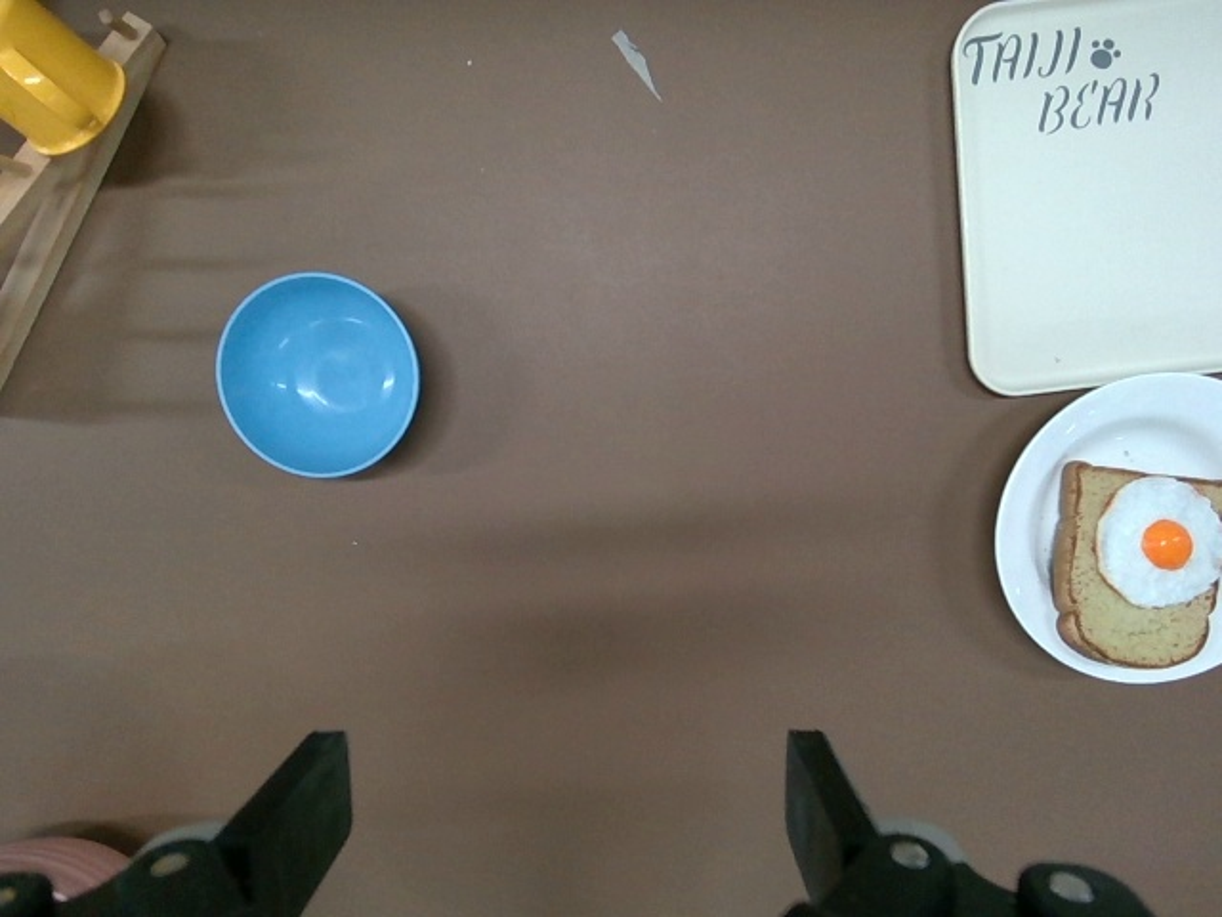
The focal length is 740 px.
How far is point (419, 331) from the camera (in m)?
0.530
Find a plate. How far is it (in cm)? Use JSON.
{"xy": [1156, 421], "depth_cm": 51.4}
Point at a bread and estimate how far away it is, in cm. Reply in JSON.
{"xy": [1114, 631], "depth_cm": 51.4}
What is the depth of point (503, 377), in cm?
53.3
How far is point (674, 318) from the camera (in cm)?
52.7
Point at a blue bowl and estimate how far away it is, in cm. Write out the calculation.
Pixel: (316, 358)
Edges: (216, 375), (419, 375)
Span in the image = 419 - 216 = 203 px
Physical span: about 13.2 cm
Depth = focal length * physical span / span in the image = 740 * 13.2 / 203 = 48.1 cm
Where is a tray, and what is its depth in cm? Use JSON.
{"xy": [1089, 104], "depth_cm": 50.3}
